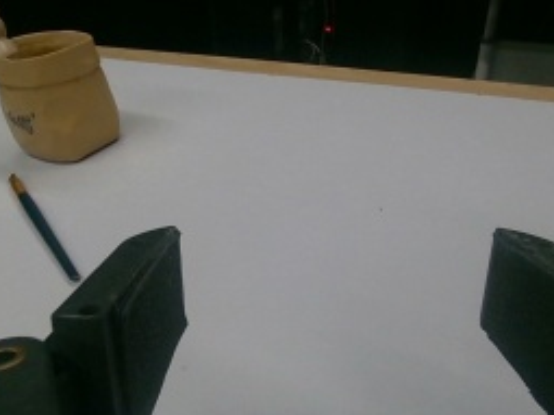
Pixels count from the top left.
For the slowest grab of the tan cup, should the gripper parked at the left or right edge of the picture be used? Right
If the photo were rotated a quarter turn clockwise, would the tan cup end up nearer the top or bottom? Top
